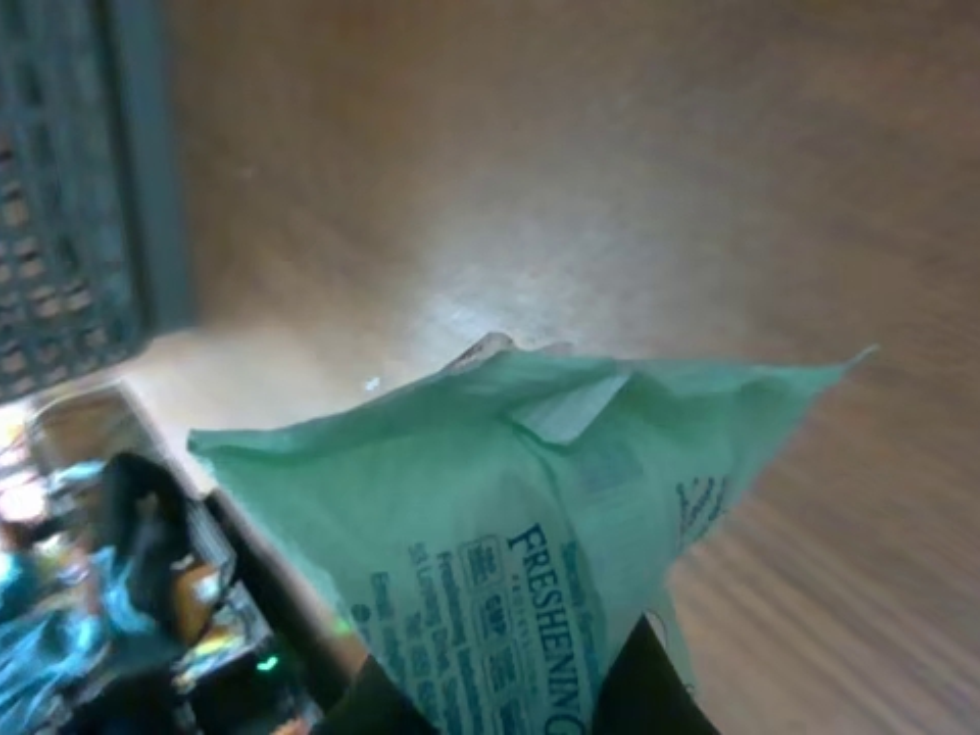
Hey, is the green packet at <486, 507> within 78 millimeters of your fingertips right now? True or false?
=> true
